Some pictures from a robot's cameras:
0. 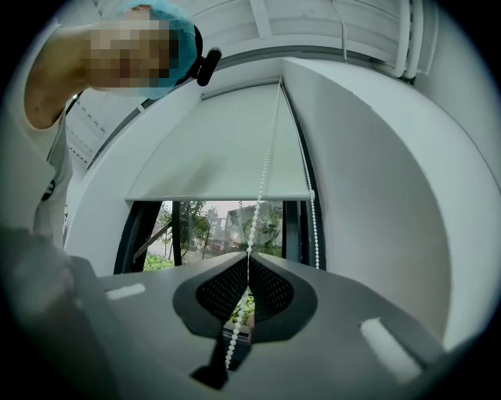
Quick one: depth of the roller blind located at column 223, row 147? 38.8 cm
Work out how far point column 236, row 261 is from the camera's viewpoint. 8.6 cm
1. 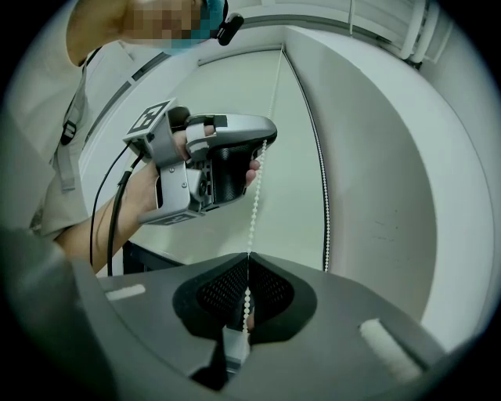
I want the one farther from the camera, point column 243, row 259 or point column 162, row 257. Point column 162, row 257
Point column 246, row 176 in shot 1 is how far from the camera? 14.5 cm
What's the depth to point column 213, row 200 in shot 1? 13.9 cm
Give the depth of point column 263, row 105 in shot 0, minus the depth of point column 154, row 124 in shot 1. 43.4 cm
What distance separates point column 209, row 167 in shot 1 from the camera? 14.2 cm
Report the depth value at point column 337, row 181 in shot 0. 17.3 cm
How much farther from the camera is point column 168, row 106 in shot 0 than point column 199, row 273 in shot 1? 53.5 cm
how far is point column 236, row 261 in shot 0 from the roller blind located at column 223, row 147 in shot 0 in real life 38.5 cm
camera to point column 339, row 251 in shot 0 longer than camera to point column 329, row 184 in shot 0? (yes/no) No
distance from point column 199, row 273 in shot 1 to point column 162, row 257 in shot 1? 41.4 cm
